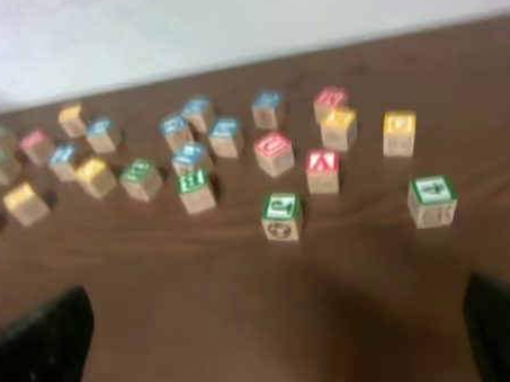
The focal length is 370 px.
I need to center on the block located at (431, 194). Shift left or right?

right

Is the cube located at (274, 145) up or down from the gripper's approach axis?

down

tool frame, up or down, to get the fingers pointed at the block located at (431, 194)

down

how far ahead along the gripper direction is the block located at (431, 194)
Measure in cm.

19.8 cm

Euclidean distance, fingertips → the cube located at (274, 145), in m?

0.298 m

